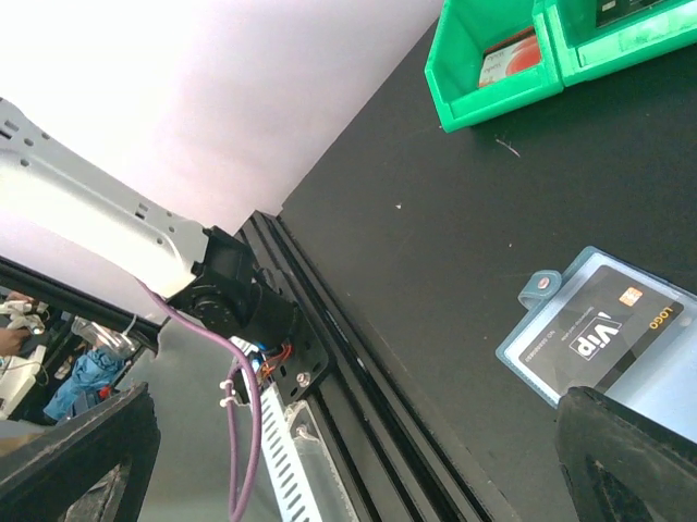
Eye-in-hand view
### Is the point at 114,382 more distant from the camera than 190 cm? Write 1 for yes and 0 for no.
0

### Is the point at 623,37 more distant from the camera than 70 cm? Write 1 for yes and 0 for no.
0

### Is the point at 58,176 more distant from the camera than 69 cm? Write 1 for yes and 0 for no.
0

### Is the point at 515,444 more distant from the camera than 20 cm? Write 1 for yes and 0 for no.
1

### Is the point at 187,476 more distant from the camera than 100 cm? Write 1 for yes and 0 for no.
0

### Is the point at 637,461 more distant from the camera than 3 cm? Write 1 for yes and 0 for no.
1

